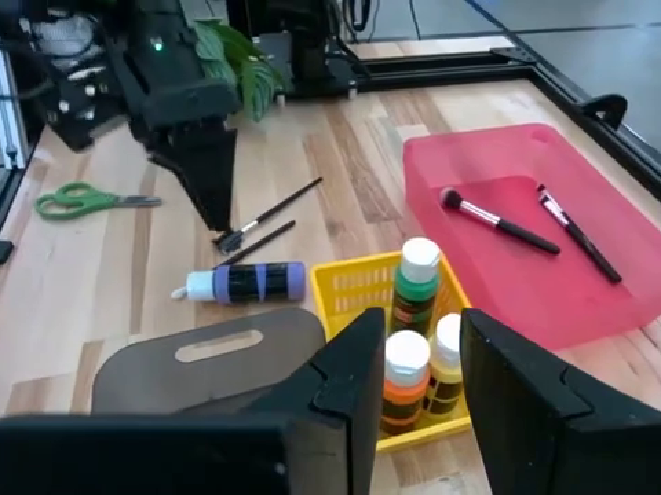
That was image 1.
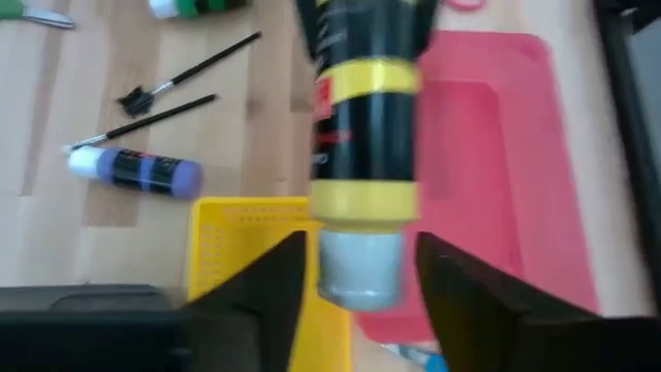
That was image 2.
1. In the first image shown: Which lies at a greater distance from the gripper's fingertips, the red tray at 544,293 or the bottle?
The red tray.
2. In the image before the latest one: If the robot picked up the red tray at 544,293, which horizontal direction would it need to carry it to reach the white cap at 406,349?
Left.
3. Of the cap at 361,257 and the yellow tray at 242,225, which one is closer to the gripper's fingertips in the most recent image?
The cap.
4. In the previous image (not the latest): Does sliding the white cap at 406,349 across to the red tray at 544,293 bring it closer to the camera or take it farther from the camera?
Farther.
